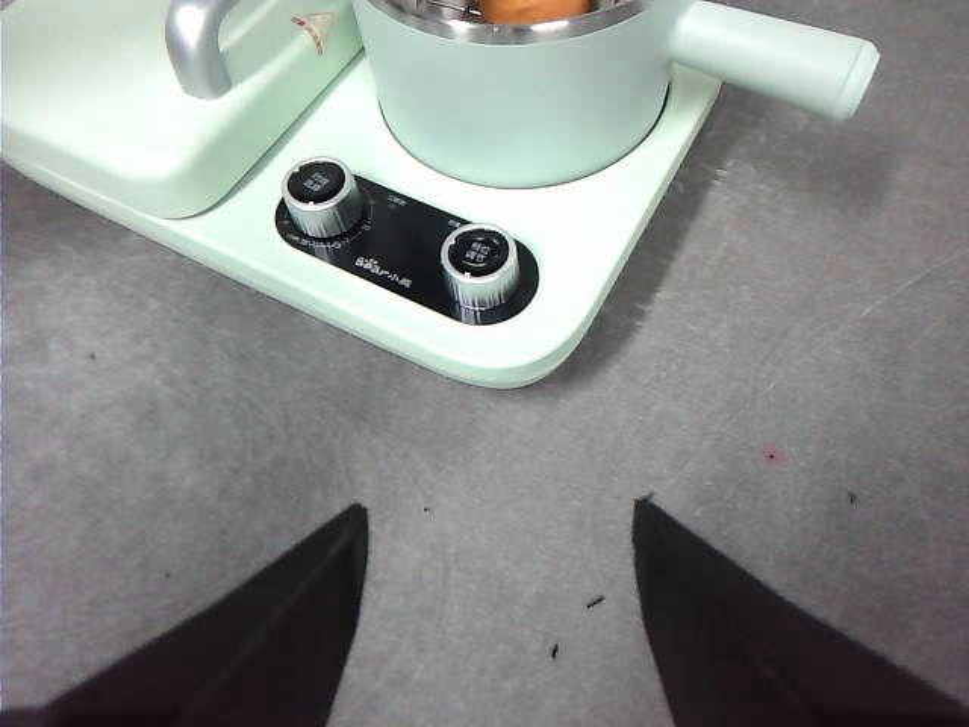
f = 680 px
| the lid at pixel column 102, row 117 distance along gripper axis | 23.9 centimeters |
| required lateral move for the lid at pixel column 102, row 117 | Left |
